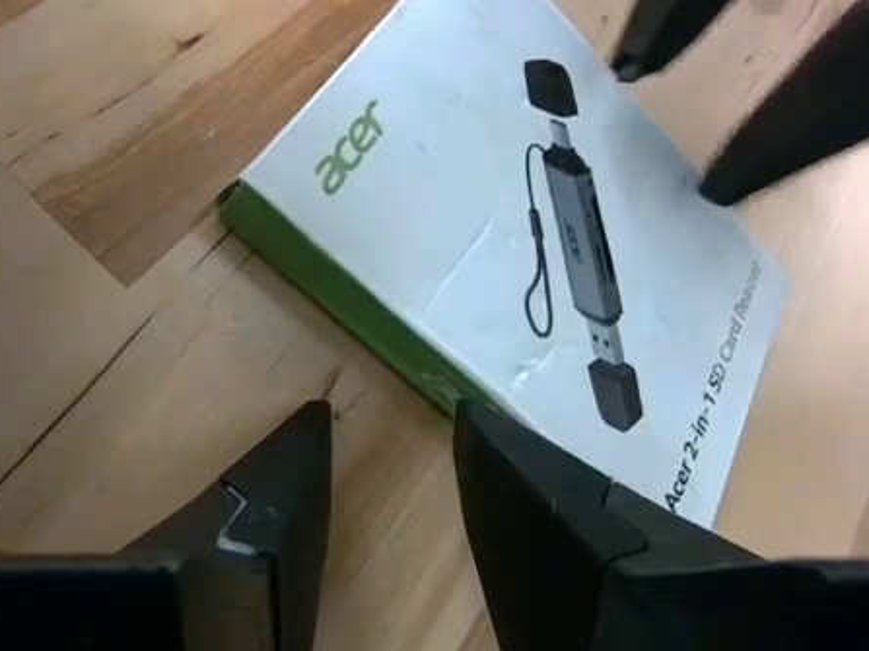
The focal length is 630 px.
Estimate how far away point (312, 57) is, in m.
0.13
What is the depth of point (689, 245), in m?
0.15
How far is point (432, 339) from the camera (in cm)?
11.3
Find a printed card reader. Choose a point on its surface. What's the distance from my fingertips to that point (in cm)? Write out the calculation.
Where the fingertips would meet: at (407, 434), depth ≈ 11.0 cm
Printed card reader: at (580, 226), depth ≈ 13.9 cm
Ahead = object depth − fingertip depth = 13.9 − 11.0 = 2.9 cm
Right of the fingertips ≈ 4.1 cm
Down from the fingertips ≈ -4.1 cm
Total distance = √(ahead² + right² + down²) = √(2.9² + 4.1² + (-4.1)²) = 6.5 cm
